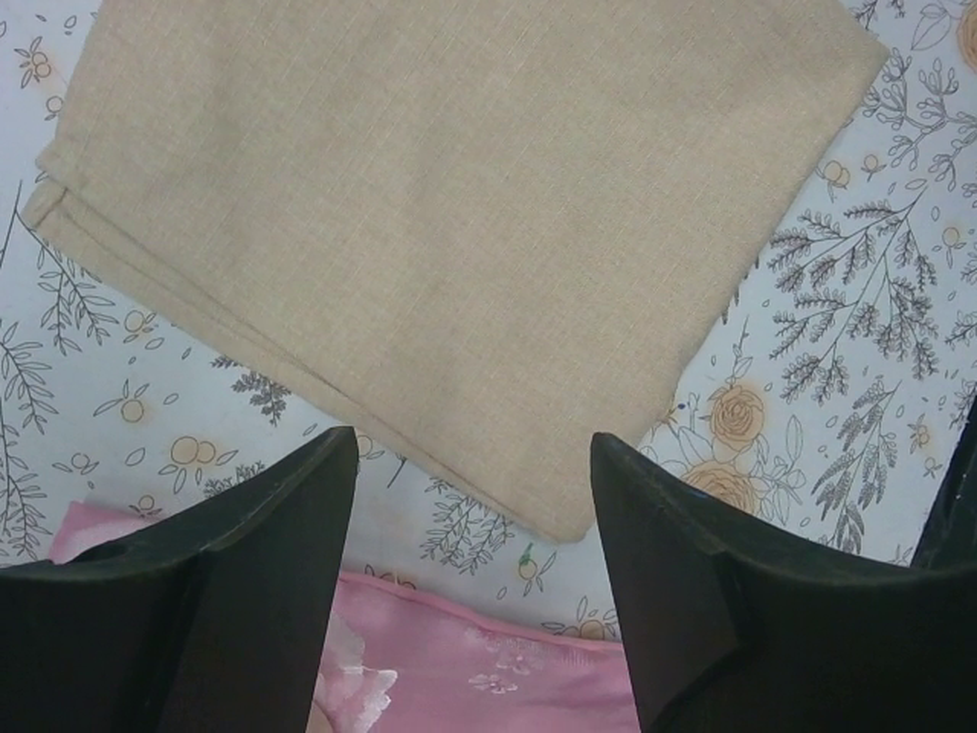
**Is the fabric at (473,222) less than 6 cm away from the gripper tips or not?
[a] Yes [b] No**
b

